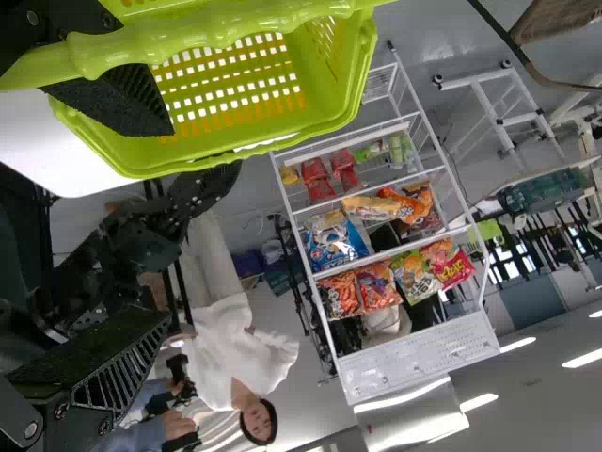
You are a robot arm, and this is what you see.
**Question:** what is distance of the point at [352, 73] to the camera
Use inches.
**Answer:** 13.5in

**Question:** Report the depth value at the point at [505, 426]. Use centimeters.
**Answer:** 391.5cm

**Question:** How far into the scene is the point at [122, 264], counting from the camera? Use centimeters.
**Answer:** 41.8cm

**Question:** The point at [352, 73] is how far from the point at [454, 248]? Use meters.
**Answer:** 1.464m

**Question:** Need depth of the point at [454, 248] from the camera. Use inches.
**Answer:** 64.5in

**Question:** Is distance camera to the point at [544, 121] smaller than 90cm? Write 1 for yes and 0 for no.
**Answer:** 0

